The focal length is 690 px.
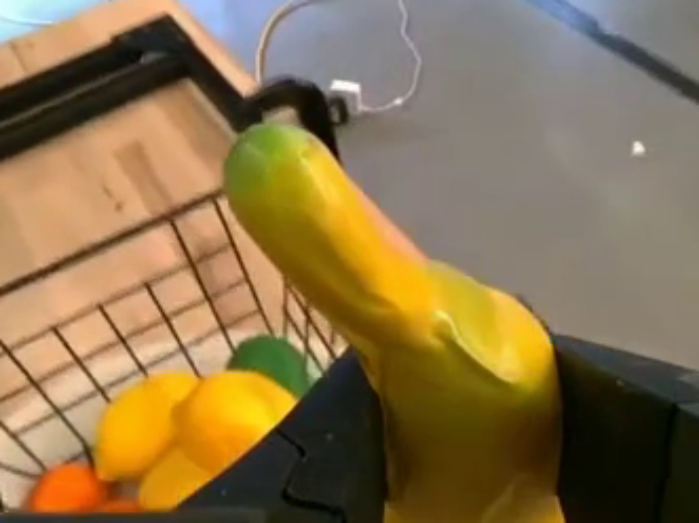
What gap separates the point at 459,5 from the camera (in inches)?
84.55

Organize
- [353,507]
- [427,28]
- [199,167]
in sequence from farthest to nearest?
1. [427,28]
2. [199,167]
3. [353,507]

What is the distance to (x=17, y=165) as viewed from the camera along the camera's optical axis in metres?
0.59

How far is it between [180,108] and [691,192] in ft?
4.49

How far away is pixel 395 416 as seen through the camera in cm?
9.0

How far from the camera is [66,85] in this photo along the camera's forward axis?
0.64 metres

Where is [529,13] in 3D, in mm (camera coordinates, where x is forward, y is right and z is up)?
(2086, 560, 773)

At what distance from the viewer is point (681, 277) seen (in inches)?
56.91

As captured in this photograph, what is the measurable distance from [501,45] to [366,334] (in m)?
2.07

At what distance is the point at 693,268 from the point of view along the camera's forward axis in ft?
4.77

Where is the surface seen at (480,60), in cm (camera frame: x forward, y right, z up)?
(196.3, 38.3, 58.7)

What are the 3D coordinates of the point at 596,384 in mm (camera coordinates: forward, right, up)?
(81, 30, -15)

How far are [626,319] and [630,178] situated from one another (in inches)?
16.32

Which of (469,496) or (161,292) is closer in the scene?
(469,496)

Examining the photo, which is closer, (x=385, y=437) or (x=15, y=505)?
(x=385, y=437)

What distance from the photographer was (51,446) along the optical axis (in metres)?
0.43

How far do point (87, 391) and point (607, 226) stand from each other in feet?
4.43

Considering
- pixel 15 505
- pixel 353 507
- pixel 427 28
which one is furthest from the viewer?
pixel 427 28

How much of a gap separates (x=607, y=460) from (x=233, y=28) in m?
2.24

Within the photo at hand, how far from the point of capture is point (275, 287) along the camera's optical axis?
481 mm

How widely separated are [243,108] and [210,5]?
1.86 m

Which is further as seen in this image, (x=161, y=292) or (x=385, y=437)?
(x=161, y=292)

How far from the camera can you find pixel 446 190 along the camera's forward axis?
1.66 meters
